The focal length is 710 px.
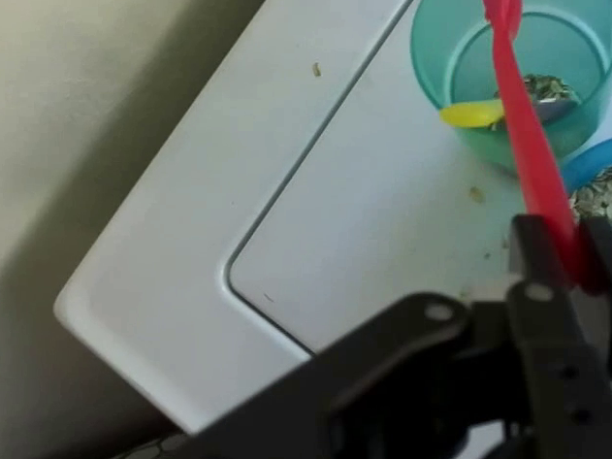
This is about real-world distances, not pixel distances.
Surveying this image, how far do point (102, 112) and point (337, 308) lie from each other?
0.227 m

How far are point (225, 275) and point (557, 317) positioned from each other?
0.369 meters

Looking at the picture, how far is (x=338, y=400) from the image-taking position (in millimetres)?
99

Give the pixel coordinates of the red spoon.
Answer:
(525,127)

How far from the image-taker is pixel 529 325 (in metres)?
0.113

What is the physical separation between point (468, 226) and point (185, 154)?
0.639 feet

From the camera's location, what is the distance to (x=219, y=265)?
47.1 centimetres

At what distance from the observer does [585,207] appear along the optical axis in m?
0.372

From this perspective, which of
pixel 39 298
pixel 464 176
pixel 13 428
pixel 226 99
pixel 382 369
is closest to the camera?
pixel 382 369

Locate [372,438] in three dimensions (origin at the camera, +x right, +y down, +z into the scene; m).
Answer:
(0.010, 0.030, 0.103)

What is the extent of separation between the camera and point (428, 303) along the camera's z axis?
0.120 metres

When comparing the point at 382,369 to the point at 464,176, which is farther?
the point at 464,176

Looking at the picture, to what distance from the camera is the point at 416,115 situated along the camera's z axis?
0.435 metres

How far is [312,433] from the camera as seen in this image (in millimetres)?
94

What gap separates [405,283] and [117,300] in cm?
19.3

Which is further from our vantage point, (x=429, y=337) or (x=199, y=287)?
(x=199, y=287)

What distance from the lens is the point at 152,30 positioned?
20.31 inches

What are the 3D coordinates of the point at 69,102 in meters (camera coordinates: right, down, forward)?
(-0.154, -0.085, 0.501)
